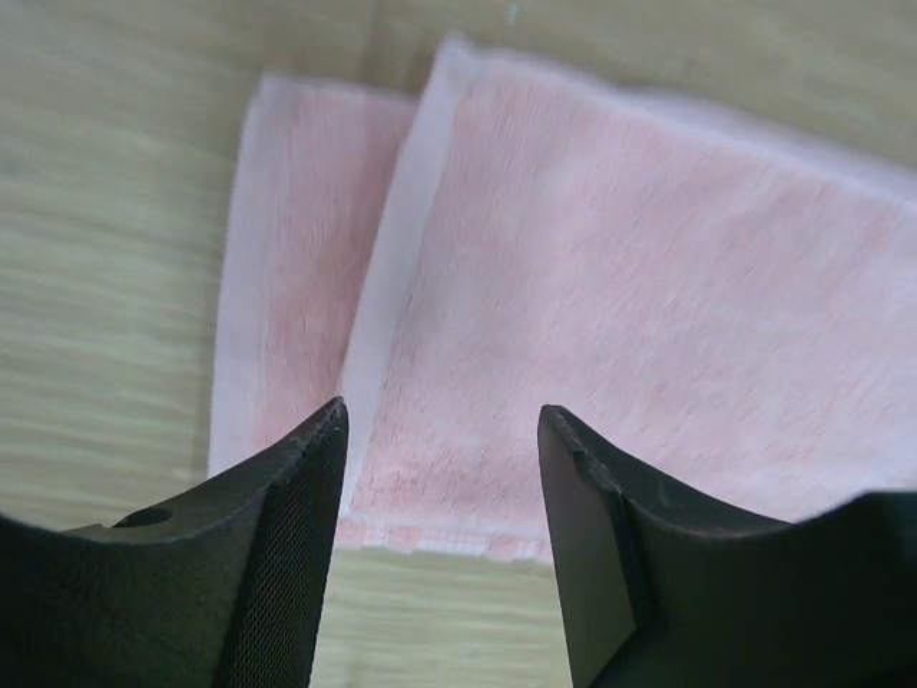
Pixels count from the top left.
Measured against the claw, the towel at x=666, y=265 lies right.
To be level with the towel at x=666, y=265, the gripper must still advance 8.8 centimetres.
